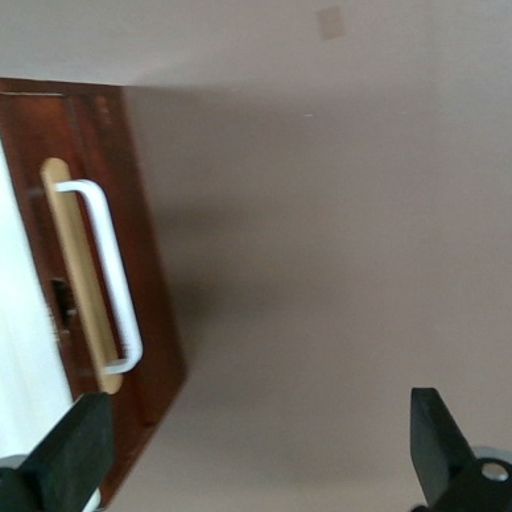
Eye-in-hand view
[request] How far must you still advance to be level with the handle?
[reply] 256 millimeters forward.
[request] What would it take, sideways and vertically, for the arm to point at the handle?
[reply] Roughly 153 millimeters to the left and 28 millimeters up.
